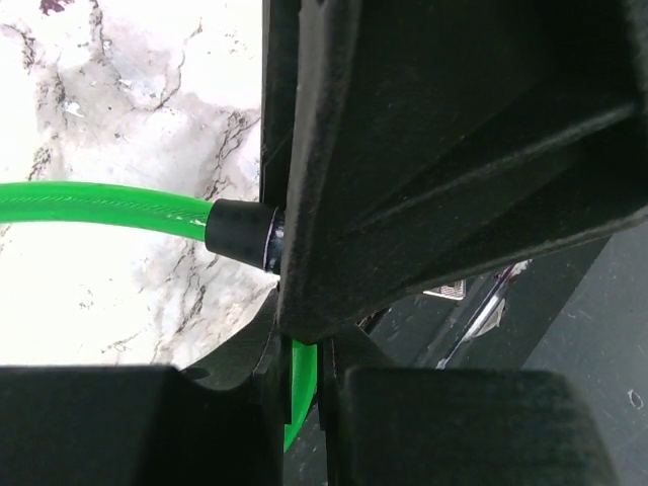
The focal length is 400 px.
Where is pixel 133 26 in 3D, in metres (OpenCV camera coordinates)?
(-0.096, -0.109, 0.193)

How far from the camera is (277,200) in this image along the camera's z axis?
0.127 metres

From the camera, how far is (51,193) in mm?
118

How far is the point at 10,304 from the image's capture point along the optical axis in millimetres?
194

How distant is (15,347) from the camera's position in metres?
0.197

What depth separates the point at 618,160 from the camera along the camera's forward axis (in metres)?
0.064

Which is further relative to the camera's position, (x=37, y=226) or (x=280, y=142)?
(x=37, y=226)

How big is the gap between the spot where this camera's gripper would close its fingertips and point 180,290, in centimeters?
10.2

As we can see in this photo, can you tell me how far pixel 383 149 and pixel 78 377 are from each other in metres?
0.049

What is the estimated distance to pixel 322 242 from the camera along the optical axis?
7.3cm

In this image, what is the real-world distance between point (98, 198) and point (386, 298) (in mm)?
91

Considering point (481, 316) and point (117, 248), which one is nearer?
point (117, 248)

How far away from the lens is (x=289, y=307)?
8.5cm

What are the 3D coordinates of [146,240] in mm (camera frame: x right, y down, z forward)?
(-96, -4, 209)

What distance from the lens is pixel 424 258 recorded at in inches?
3.19

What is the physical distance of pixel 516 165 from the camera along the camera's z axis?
62 millimetres

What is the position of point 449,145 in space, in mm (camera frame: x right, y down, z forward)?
(20, -17, 66)

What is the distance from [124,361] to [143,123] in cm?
12.8

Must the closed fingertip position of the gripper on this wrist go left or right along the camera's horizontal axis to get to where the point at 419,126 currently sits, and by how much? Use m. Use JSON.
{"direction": "right", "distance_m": 0.021}

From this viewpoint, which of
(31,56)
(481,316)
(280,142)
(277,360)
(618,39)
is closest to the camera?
(618,39)

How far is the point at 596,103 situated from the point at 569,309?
305mm

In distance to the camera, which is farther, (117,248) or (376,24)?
(117,248)

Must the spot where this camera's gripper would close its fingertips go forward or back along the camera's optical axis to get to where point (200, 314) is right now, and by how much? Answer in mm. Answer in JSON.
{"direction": "forward", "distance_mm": 75}

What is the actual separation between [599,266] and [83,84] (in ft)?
1.211

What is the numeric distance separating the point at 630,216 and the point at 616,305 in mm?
325

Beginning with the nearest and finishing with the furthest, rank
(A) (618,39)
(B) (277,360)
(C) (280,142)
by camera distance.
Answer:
1. (A) (618,39)
2. (B) (277,360)
3. (C) (280,142)

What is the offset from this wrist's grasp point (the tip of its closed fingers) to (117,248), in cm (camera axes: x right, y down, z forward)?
(-10.2, -1.9, 5.6)
